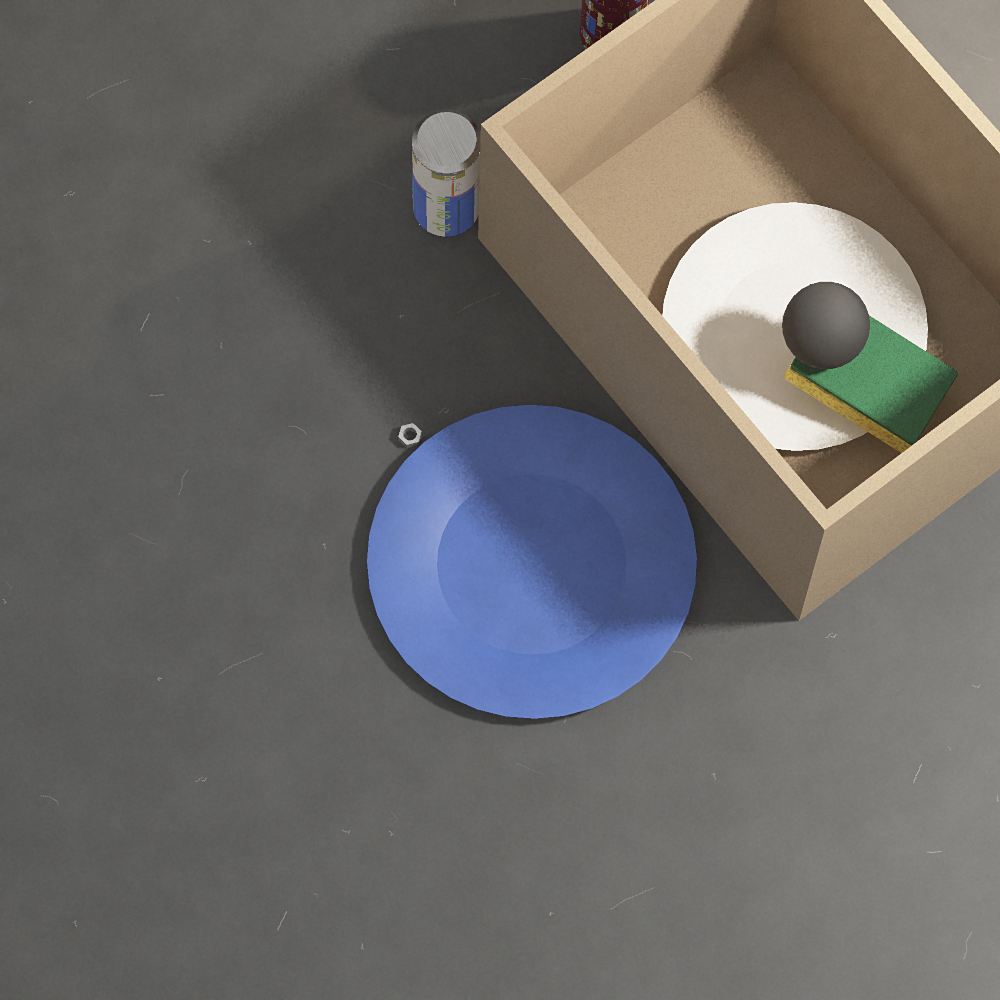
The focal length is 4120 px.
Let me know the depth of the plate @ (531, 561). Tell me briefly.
The camera is 3.16 m from the plate @ (531, 561).
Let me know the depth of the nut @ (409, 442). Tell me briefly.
The camera is 3.19 m from the nut @ (409, 442).
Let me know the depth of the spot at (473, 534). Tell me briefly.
The camera is 3.17 m from the spot at (473, 534).
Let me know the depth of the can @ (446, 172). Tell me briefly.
The camera is 3.13 m from the can @ (446, 172).
